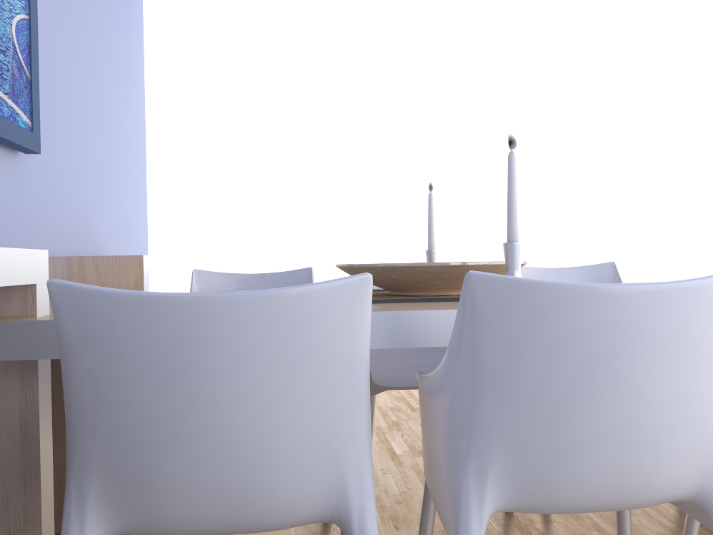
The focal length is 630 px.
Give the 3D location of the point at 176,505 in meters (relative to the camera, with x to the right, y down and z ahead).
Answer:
(-0.25, 0.33, 0.88)

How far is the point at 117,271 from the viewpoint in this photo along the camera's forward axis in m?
1.94

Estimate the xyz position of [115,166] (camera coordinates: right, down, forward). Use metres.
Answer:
(-1.27, -0.53, 3.34)

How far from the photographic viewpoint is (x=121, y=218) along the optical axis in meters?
3.44

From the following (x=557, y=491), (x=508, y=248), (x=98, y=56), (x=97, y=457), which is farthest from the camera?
(x=98, y=56)

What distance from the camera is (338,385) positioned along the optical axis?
891 mm

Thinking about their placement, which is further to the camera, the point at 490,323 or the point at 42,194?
the point at 42,194

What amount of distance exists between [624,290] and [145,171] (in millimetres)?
3654

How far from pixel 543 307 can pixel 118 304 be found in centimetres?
57

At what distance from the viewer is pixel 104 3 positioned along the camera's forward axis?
10.5 ft

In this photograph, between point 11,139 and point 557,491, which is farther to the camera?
point 11,139

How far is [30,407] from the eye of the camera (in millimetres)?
1132

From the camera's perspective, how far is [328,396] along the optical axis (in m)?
0.89

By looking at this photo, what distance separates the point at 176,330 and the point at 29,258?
1.50 feet

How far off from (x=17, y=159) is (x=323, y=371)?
69.1 inches

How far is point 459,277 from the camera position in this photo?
4.81ft

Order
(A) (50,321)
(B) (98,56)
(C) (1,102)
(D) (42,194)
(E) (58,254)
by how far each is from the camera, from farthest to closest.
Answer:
1. (B) (98,56)
2. (E) (58,254)
3. (D) (42,194)
4. (C) (1,102)
5. (A) (50,321)

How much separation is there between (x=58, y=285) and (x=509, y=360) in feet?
2.05

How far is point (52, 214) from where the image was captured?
245cm

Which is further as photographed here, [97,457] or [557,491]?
[557,491]

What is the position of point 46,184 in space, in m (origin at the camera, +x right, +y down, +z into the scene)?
(-1.17, -0.31, 2.40)

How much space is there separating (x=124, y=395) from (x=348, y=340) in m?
0.31

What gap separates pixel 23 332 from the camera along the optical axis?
107 cm
